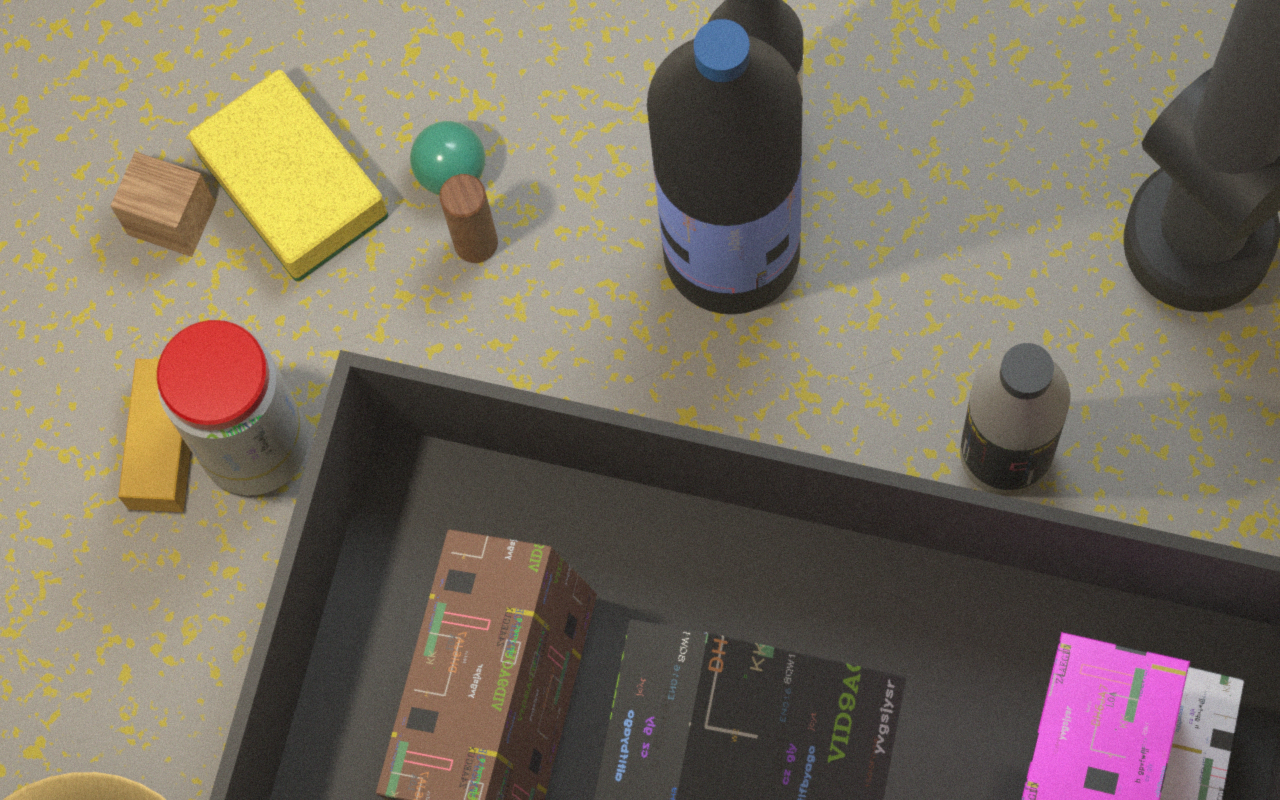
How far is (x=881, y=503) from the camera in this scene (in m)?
1.72

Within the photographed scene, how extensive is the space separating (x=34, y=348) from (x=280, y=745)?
0.31 m

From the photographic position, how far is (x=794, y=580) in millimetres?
1786

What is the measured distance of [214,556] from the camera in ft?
5.95

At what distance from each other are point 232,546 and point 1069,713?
0.54 meters

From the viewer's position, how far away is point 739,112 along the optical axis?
5.230ft

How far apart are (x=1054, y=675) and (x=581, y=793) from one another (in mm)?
310

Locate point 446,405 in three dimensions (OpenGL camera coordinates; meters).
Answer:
(-0.117, -0.003, -1.749)

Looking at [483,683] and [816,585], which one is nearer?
[483,683]

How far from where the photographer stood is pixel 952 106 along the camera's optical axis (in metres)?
1.88

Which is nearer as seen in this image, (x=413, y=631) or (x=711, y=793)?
(x=711, y=793)

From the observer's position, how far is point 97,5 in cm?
193.3

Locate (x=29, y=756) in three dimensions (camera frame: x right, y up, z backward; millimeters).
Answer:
(-374, -219, -1779)

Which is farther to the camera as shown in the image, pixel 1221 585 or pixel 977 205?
pixel 977 205

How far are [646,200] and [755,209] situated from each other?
0.20m

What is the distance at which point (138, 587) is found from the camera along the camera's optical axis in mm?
1808

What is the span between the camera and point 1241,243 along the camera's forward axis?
1.79 m
